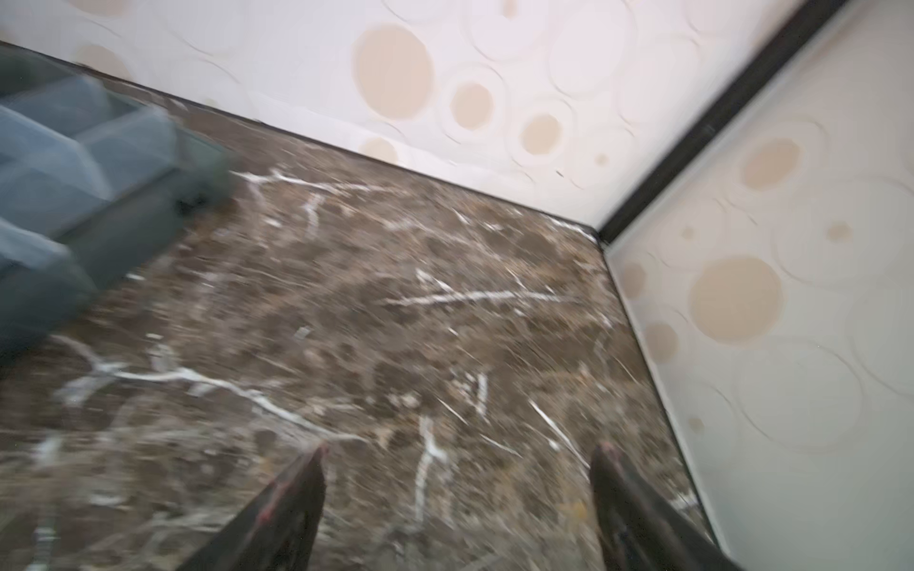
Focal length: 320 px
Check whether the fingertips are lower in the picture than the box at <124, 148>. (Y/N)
Y.
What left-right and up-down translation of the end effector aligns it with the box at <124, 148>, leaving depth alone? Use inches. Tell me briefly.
Move 11.4 in to the left and 2.4 in up to align with the box at <124, 148>.
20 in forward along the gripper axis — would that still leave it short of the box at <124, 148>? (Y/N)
N
